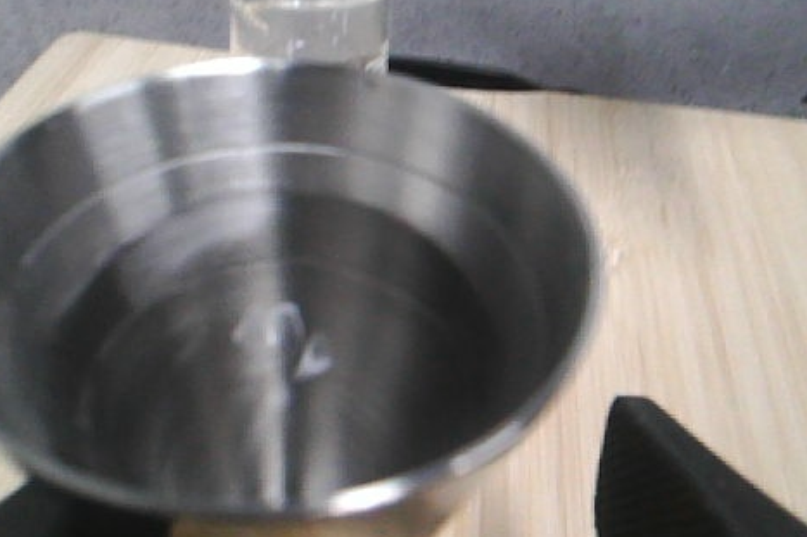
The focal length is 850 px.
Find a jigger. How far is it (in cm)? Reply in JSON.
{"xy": [253, 303], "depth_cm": 10.9}
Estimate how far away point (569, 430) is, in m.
0.188
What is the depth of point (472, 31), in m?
0.372
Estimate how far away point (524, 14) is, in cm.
39.0
